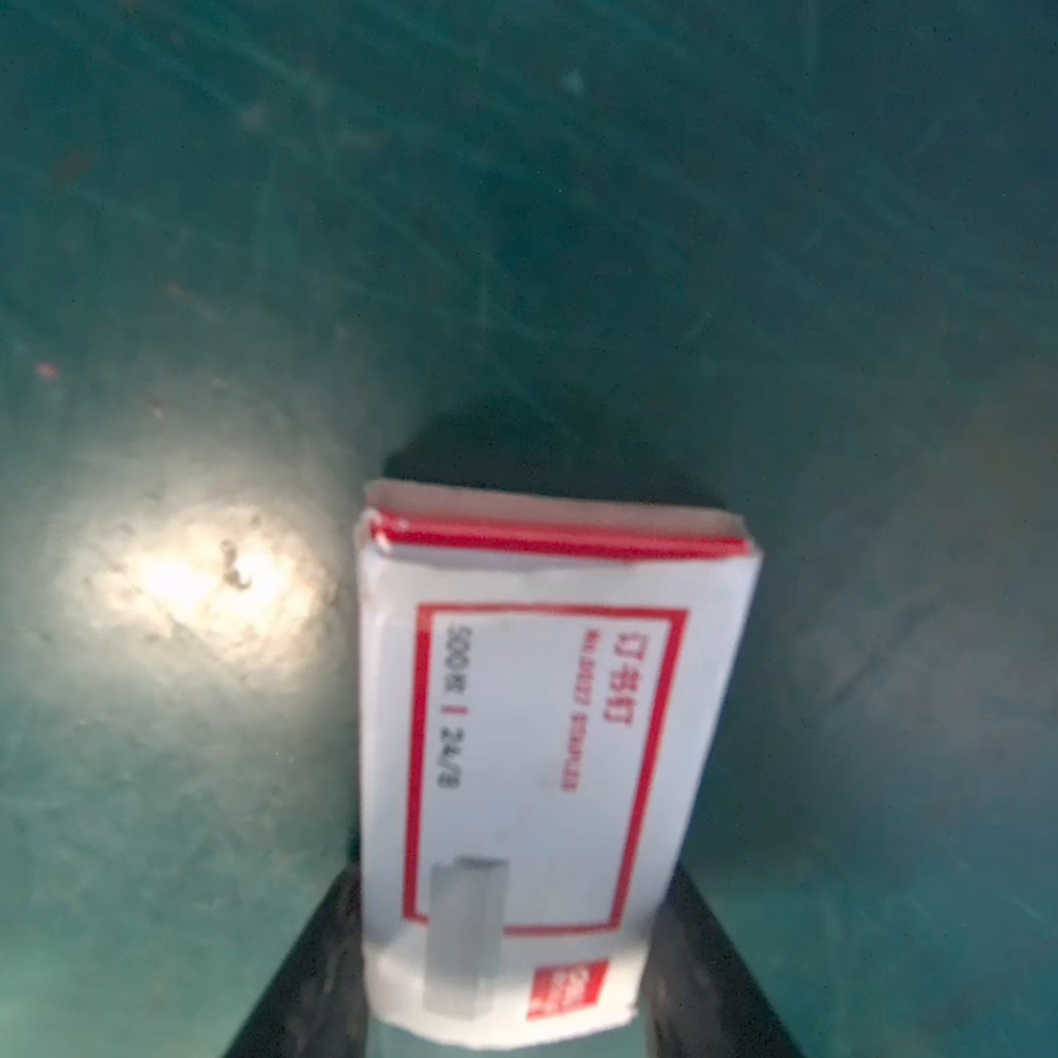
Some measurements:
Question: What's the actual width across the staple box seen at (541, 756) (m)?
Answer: about 0.039 meters

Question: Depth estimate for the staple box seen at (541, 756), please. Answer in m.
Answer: about 0.071 meters

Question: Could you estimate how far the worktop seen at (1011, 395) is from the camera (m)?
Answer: about 0.063 meters

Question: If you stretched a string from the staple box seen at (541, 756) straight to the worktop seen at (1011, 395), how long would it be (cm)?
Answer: about 5.8 centimeters

